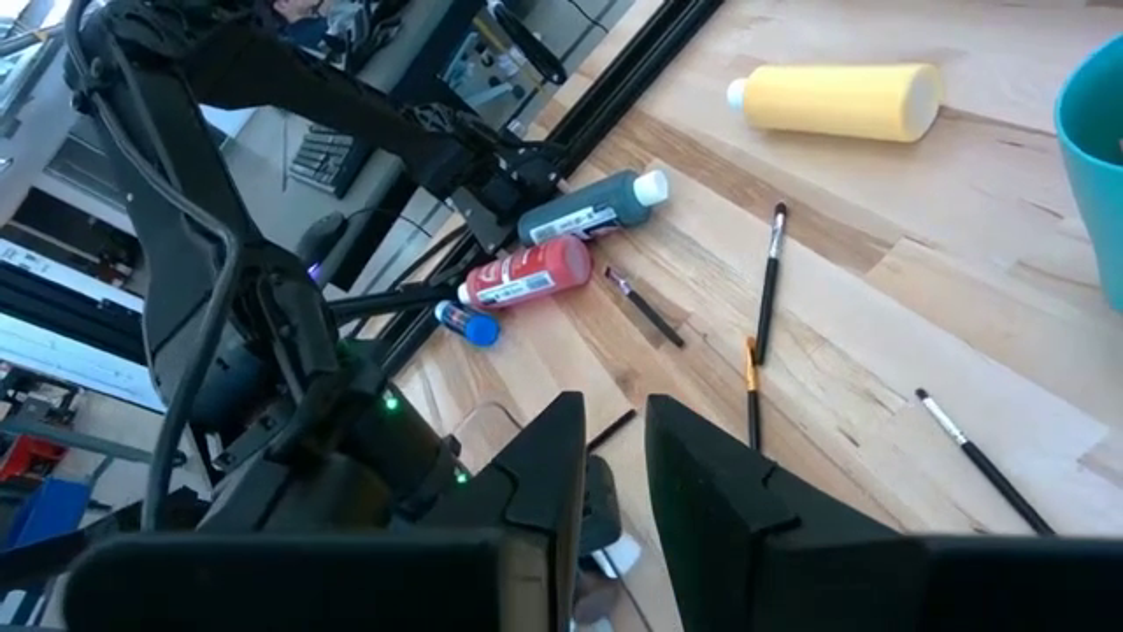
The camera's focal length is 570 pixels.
From one end to the other, the yellow bottle near (x=864, y=102) is roughly 0.160 meters.
The span of the yellow bottle near (x=864, y=102) from edge to edge is 0.047 meters.
The actual distance between the yellow bottle near (x=864, y=102) and the white cap near (x=650, y=186) is close to 0.181 meters.
The z-distance from the camera to the teal cup near (x=1090, y=104) is 0.222 meters.
